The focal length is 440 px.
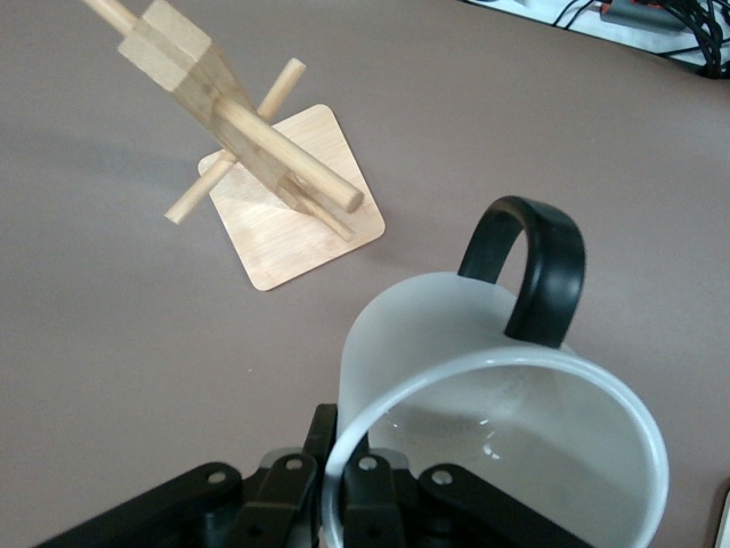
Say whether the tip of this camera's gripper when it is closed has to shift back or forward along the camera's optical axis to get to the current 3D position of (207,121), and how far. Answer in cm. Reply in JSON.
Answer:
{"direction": "forward", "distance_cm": 2.6}

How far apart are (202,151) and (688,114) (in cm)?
55.9

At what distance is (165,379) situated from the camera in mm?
493

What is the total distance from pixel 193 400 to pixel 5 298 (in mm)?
235

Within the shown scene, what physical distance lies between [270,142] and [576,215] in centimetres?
43.4

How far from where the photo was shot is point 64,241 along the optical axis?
1.597 ft

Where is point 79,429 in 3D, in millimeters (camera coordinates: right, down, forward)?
(-324, 169, 490)

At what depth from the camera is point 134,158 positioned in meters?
0.49

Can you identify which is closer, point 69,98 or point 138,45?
point 138,45

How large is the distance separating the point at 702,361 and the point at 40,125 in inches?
31.49

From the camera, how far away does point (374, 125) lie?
1.628ft

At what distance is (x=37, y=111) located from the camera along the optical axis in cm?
48.3

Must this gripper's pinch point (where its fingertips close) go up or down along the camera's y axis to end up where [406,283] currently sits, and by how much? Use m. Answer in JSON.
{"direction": "up", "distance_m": 0.060}

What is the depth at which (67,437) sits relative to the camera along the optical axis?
490mm

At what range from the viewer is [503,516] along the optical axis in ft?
0.32

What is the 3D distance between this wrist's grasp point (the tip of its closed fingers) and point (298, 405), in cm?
35.1

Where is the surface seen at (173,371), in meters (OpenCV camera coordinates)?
(-0.218, 0.104, 0.493)

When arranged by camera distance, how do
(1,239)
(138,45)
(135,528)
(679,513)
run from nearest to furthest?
(135,528)
(138,45)
(1,239)
(679,513)

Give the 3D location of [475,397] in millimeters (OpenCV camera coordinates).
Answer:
(45, 51, 189)

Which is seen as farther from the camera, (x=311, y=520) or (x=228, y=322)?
(x=228, y=322)

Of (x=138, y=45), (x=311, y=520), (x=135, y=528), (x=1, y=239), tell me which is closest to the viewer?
(x=135, y=528)

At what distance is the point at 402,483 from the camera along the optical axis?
11.7cm

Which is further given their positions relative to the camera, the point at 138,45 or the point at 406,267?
the point at 406,267

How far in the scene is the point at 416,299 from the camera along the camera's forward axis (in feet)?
0.50

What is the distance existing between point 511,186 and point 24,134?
545 millimetres

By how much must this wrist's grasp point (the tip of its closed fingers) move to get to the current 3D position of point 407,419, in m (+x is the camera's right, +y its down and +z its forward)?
(0.027, -0.001, 0.028)

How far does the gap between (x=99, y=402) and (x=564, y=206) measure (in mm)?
570
